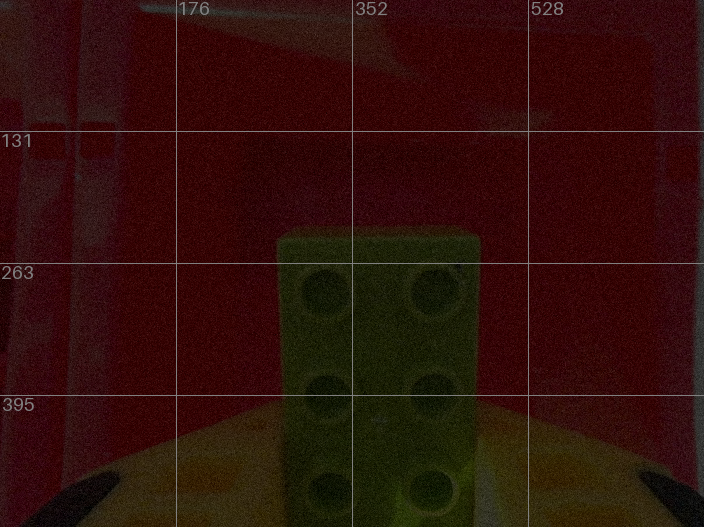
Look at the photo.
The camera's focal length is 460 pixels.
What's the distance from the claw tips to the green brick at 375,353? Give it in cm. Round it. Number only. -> 3
